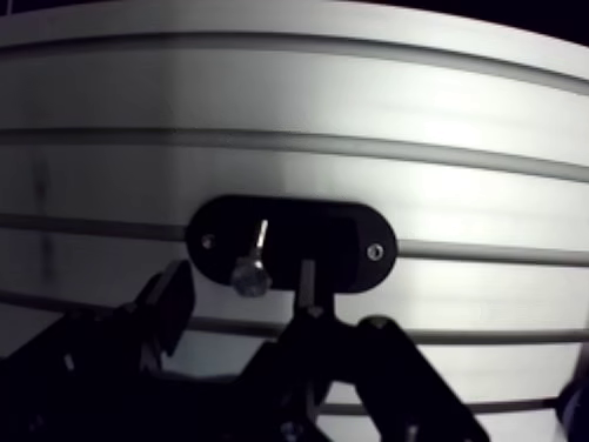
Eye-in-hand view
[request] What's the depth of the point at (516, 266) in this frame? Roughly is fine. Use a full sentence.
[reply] From where the picture was taken, the point at (516, 266) is about 23 centimetres away.
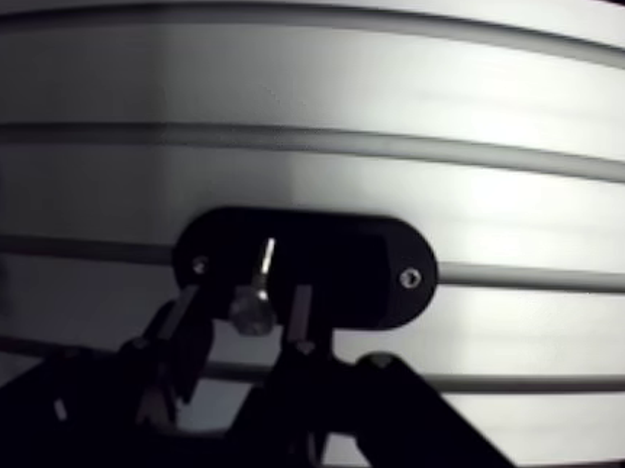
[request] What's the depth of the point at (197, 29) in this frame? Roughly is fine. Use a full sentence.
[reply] From where the picture was taken, the point at (197, 29) is about 21 centimetres away.
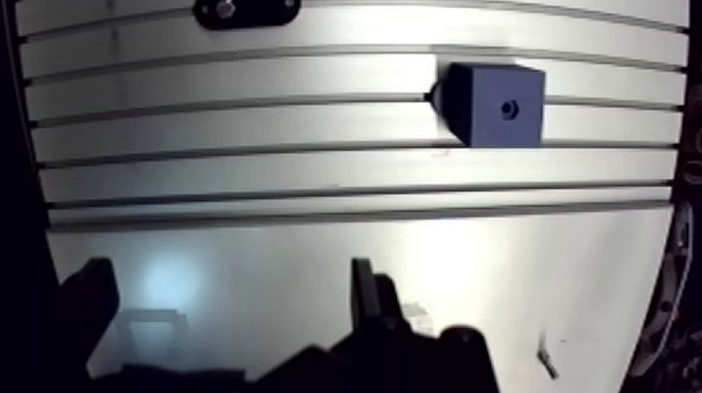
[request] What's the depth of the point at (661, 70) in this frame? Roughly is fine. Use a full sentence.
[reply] From where the picture was taken, the point at (661, 70) is about 50 centimetres away.
